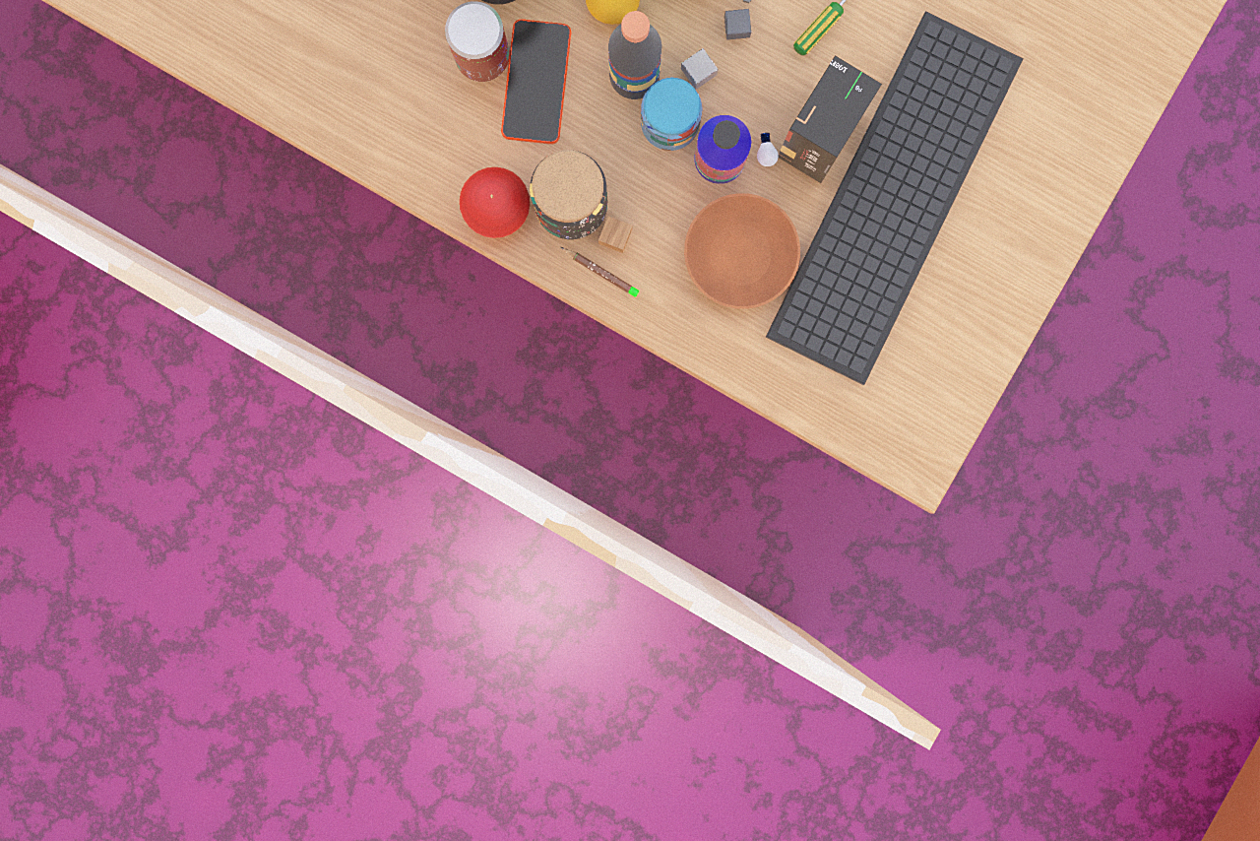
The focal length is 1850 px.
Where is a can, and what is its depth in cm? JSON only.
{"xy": [477, 40], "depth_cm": 209.0}
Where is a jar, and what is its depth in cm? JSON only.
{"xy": [670, 113], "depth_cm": 211.3}
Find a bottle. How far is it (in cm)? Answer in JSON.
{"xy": [634, 56], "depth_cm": 204.3}
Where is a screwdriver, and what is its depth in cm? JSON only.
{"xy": [819, 28], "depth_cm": 219.4}
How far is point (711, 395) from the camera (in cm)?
290.8
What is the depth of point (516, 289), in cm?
291.4
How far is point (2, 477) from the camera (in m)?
2.900
